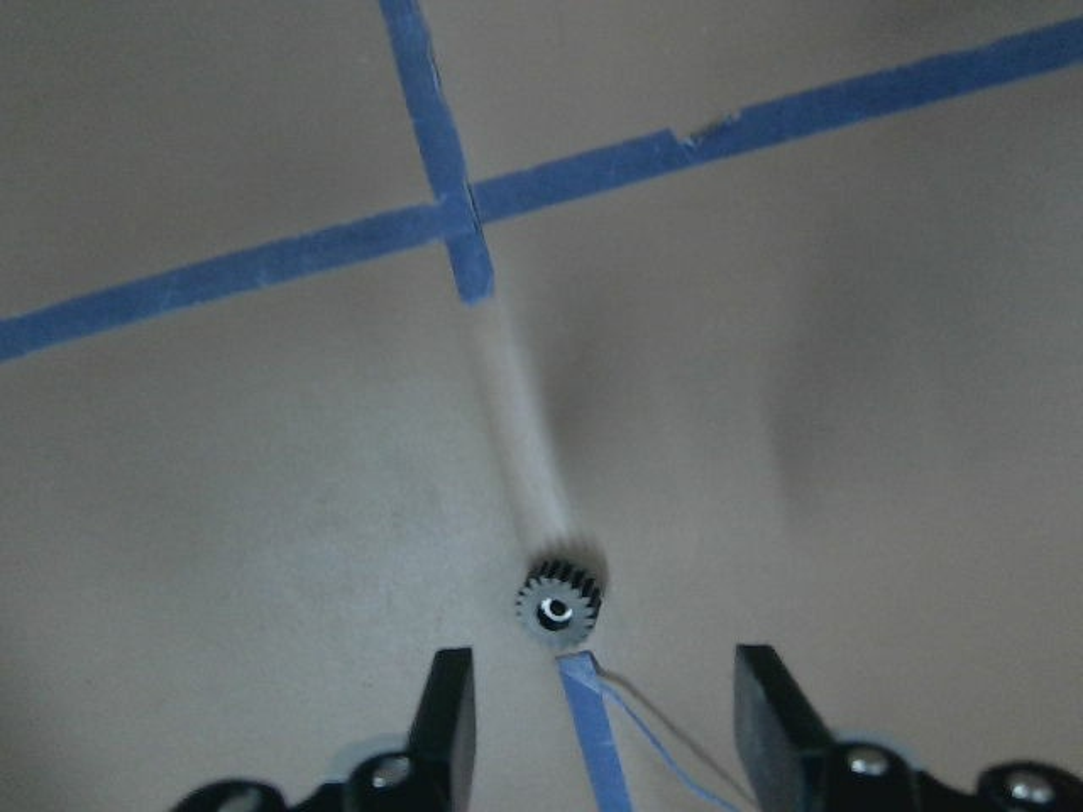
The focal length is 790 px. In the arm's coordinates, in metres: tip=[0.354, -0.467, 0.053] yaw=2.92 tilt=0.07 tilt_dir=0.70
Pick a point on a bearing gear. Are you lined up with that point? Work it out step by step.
Bearing gear: at (559, 601)
Spot straight below the gripper: (597, 582)
Gap right in the image ≈ -0.011 m
Gap up in the image ≈ -0.006 m
Image right, in the arm's axes = (cos(yaw), sin(yaw)) = (cos(2.92), sin(2.92)) = (-0.976, 0.220)
Image up, in the arm's axes = (-sin(yaw), cos(yaw)) = (-0.220, -0.976)
Move = gap right * image right + gap up * image up = -0.011 * (-0.976, 0.220) + (-0.006) * (-0.220, -0.976) = (0.012, 0.003) m
Goal = tip + move = (0.354, -0.467) + (0.012, 0.003) = (0.366, -0.464) m
Length of the move = sqrt(0.012^2 + 0.003^2) = 0.012 m
Lined up (within 0.02 m)? 0.012 < 0.02, so yes
